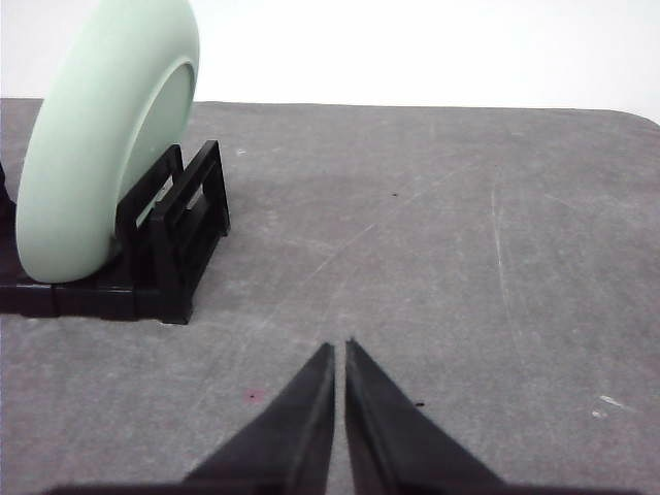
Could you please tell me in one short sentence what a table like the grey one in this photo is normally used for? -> It is normally used as a flat surface for placing things on or working at.
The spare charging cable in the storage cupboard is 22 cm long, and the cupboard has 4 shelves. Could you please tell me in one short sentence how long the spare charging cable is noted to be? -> The spare charging cable is 22 cm long.
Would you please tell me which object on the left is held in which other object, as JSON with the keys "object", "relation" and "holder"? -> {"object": "pale green dish", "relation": "in", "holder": "black slotted rack"}
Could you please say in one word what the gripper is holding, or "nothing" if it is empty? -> Nothing
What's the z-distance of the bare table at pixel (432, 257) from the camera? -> ~36.2 centimeters
